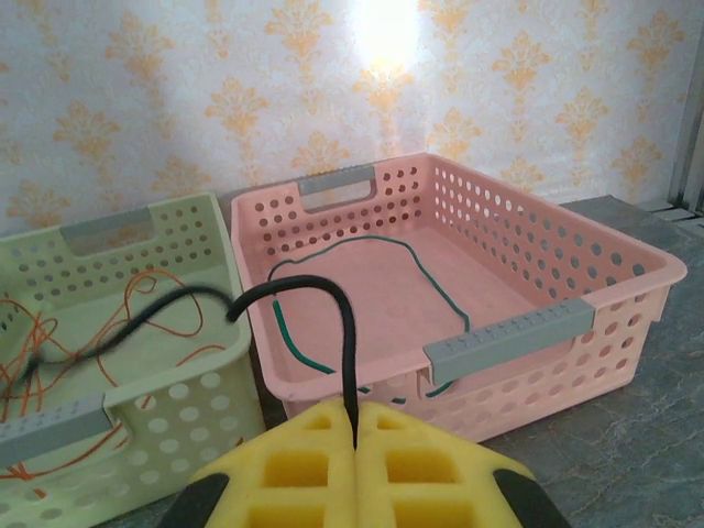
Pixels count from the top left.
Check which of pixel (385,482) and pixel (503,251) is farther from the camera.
Pixel (503,251), it's more distant.
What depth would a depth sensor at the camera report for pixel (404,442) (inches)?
Around 2.9 in.
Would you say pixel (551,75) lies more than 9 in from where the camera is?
Yep
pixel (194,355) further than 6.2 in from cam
Yep
